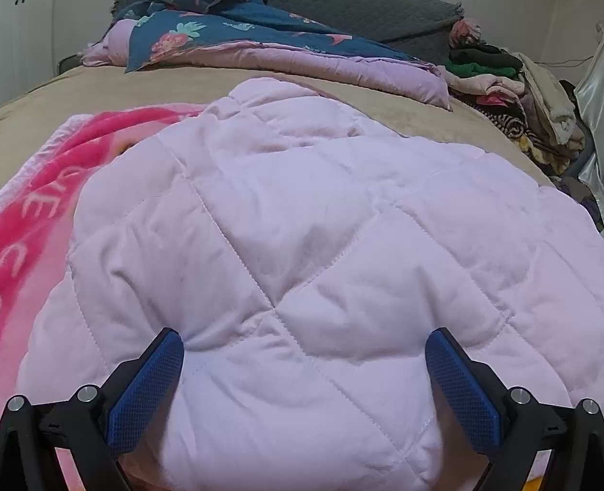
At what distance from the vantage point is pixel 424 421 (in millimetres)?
88

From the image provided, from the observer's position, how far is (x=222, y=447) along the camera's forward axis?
8.0 cm

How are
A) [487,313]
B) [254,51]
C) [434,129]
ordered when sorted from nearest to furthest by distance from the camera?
1. [487,313]
2. [434,129]
3. [254,51]

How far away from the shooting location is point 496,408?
59 millimetres

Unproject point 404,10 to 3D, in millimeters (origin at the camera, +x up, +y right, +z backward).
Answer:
(1416, 617, -1289)

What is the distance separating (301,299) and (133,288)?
2.74 inches

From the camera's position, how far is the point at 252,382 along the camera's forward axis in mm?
95

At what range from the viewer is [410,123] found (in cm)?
67.6

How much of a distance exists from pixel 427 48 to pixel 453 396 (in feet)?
6.47

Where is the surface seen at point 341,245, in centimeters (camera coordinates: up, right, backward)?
(0.0, 1.6, -12.0)

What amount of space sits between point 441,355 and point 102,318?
13.5cm

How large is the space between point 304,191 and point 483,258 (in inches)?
3.59

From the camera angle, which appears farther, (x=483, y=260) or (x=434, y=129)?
(x=434, y=129)

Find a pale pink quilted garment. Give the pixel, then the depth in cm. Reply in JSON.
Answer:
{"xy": [303, 243], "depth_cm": 11.6}

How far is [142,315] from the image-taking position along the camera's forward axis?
4.19 inches

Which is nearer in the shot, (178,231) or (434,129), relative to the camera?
(178,231)

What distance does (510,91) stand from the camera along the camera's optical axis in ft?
3.61

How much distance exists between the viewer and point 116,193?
4.93 inches
